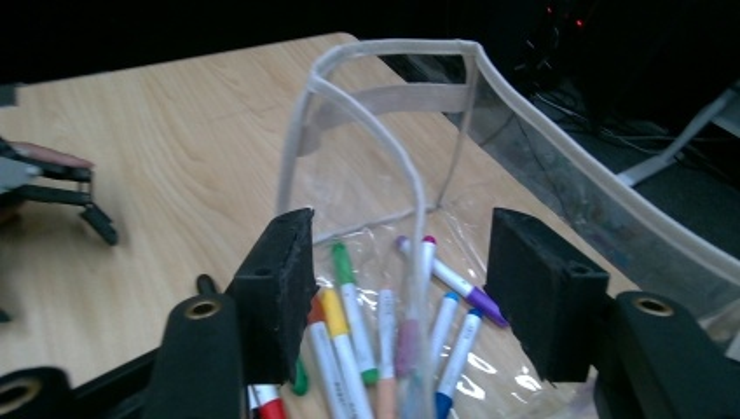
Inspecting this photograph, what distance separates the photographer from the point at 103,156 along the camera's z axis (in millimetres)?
428

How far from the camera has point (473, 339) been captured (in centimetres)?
34.4

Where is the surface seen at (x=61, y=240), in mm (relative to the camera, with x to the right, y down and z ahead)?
(-291, 29, 356)

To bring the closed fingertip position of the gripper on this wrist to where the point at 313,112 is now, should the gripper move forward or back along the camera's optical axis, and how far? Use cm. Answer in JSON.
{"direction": "forward", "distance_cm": 13.1}

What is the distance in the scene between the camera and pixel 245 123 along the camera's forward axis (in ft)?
1.638

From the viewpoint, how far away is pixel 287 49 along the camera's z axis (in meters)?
0.628

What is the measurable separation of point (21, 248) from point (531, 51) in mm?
1937

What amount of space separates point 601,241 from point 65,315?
553mm

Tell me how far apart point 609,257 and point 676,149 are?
1667mm

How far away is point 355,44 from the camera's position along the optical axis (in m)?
0.290

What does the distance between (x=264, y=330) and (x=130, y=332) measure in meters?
0.312

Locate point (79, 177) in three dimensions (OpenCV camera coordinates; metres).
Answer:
(-0.260, -0.029, 0.338)

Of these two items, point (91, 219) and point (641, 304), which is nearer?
point (641, 304)

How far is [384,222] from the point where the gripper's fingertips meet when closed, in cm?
31.3

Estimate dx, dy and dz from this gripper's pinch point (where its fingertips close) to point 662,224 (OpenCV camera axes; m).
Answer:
(0.135, 0.001, 0.072)

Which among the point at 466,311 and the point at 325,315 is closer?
the point at 325,315

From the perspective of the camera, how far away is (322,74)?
0.250 metres

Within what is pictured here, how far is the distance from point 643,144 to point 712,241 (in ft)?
1.796

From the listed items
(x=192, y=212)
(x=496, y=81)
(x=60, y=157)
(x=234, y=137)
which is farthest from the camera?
(x=234, y=137)

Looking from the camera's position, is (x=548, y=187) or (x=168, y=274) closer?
(x=168, y=274)

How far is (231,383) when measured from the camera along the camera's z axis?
5.0 centimetres

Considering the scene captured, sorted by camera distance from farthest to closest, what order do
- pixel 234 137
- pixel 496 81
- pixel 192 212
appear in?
pixel 234 137 → pixel 192 212 → pixel 496 81

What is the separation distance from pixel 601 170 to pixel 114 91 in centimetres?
56.8

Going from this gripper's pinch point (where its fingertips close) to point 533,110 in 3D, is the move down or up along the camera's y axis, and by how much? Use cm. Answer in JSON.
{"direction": "up", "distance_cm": 6.8}

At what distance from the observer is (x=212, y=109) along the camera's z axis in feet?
1.661

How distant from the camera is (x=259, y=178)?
0.442 m

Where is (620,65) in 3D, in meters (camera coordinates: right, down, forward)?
(1.075, -0.618, 1.612)
